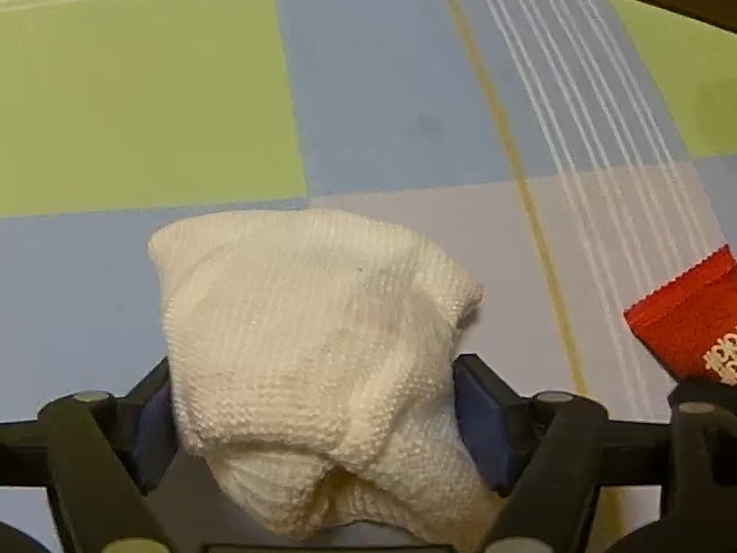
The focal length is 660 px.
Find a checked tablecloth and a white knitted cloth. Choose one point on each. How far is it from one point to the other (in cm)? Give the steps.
Checked tablecloth: at (82, 89), depth ≈ 21.8 cm
White knitted cloth: at (320, 369), depth ≈ 12.2 cm
Difference in the image plane ≈ 11.2 cm
Depth difference = 21.8 - 12.2 = 9.6 cm
Straight-line distance = √(difference in the image plane² + depth difference²) = √(11.2² + 9.6²) = 14.8 cm
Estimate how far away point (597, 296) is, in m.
0.192
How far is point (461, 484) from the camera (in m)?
0.126
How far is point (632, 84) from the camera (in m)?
0.237
